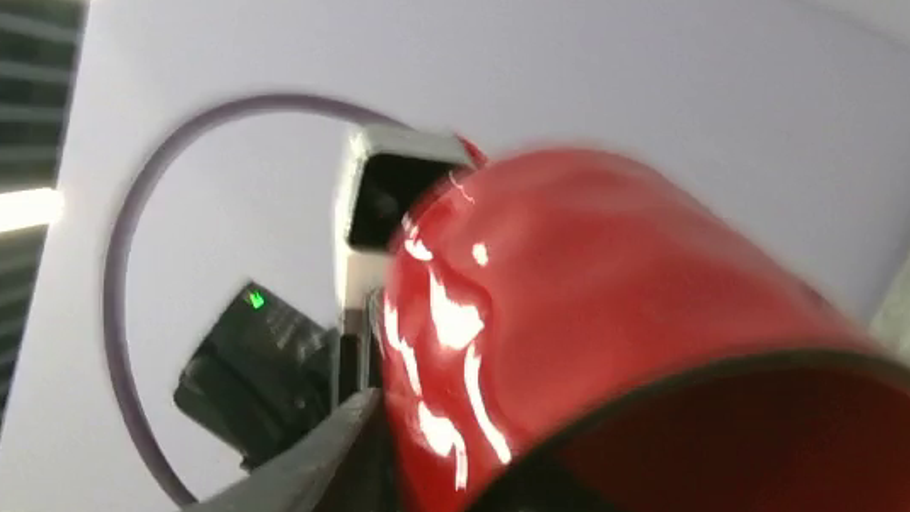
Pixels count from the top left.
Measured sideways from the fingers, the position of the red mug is 24 mm to the right.
